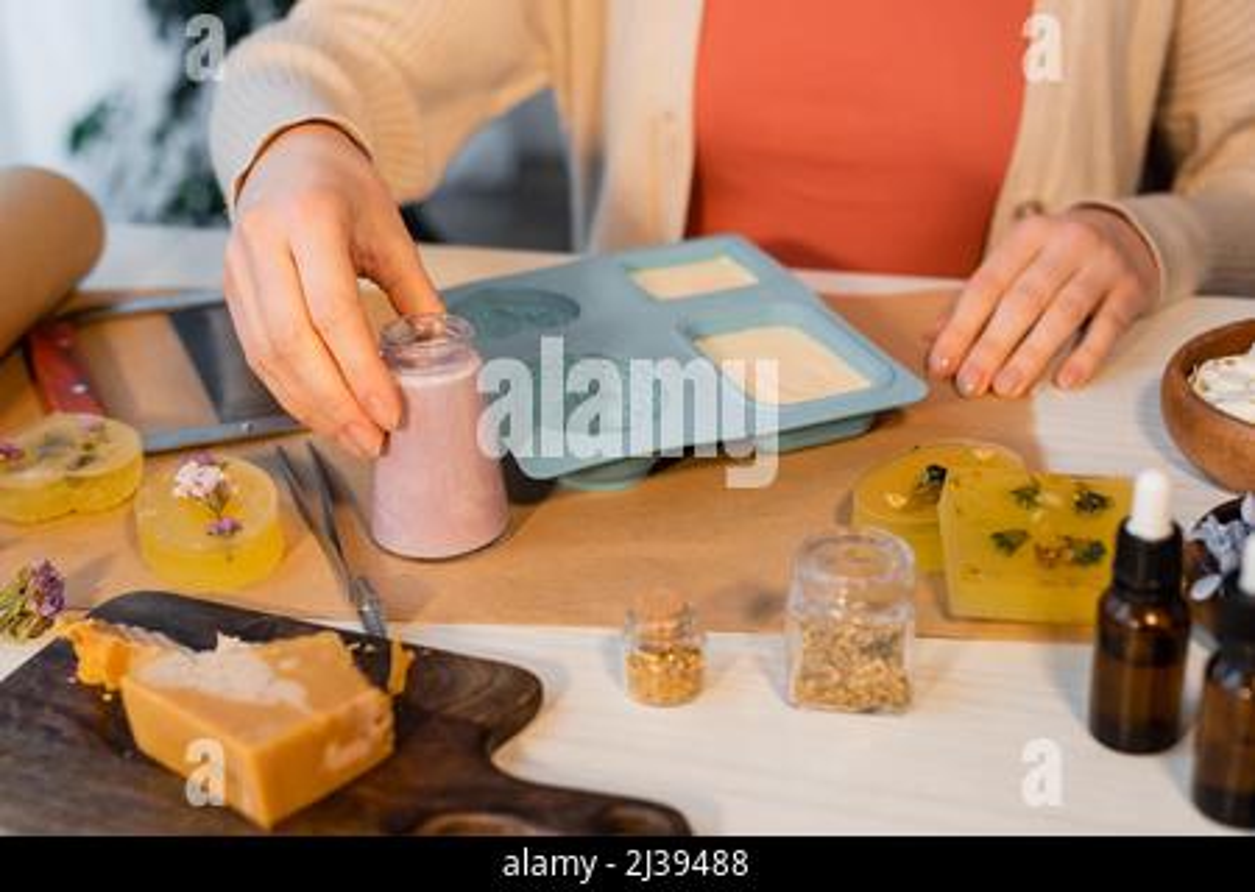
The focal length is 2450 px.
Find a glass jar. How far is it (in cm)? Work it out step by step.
Location: (436, 447)
Edge pixels: (430, 313), (442, 556)
Apparent size = √((442 - 430)² + (556 - 313)²) = 243 px
True size ≈ 10.3 cm
Depth = focal length · true size / apparent size = 2450 · 10.3 / 243 = 103.8 cm
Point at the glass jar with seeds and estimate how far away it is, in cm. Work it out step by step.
Location: (852, 623)
Edge pixels: (849, 709), (857, 528)
Apparent size = √((857 - 849)² + (709 - 528)²) = 181 px
True size ≈ 7.0 cm
Depth = focal length · true size / apparent size = 2450 · 7.0 / 181 = 94.8 cm
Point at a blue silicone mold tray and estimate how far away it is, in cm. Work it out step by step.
Location: (653, 333)
Edge pixels: (481, 349), (921, 383)
Apparent size = √((921 - 481)² + (383 - 349)²) = 441 px
True size ≈ 21.0 cm
Depth = focal length · true size / apparent size = 2450 · 21.0 / 441 = 116.7 cm
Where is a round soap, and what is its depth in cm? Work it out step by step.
Location: (921, 491)
Edge pixels: (857, 525), (997, 444)
Apparent size = √((997 - 857)² + (525 - 444)²) = 162 px
True size ≈ 6.9 cm
Depth = focal length · true size / apparent size = 2450 · 6.9 / 162 = 104.4 cm
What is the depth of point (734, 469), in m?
1.112
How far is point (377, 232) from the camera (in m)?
1.094
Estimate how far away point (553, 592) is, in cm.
102.7
